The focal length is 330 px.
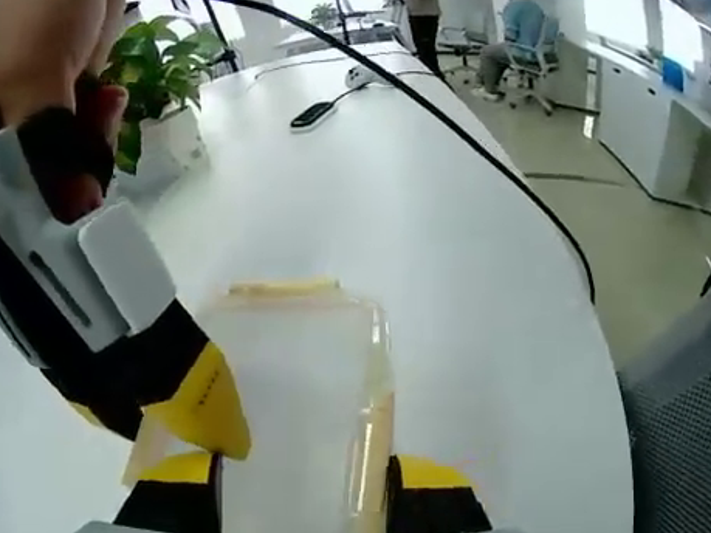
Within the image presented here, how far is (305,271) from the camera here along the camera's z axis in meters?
0.289

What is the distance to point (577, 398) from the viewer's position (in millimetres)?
172

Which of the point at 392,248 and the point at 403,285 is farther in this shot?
the point at 392,248

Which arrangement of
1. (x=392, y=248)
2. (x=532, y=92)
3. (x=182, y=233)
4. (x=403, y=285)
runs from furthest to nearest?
(x=532, y=92)
(x=182, y=233)
(x=392, y=248)
(x=403, y=285)

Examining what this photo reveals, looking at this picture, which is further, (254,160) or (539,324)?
(254,160)

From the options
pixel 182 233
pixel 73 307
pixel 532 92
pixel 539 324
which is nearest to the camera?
pixel 73 307

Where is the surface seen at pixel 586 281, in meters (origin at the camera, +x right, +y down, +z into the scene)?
(0.206, 0.006, 0.237)

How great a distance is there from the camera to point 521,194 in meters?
0.329

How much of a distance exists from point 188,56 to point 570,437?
648 mm

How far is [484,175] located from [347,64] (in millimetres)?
845

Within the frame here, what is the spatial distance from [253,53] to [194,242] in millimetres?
4740

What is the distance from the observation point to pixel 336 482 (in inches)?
6.38

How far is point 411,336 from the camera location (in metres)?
0.227

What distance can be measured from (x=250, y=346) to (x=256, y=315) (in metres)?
0.030

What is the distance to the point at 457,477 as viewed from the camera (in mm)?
81

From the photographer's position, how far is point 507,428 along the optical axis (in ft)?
0.558

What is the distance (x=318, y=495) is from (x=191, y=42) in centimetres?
61.4

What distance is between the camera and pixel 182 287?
301mm

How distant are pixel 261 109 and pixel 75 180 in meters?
0.757

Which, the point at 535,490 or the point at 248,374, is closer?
the point at 535,490

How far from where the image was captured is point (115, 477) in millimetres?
162

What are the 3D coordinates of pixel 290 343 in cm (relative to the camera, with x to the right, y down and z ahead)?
(-4.8, 5.7, 23.7)

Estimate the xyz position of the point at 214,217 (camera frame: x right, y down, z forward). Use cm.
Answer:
(-17.5, -6.5, 38.3)
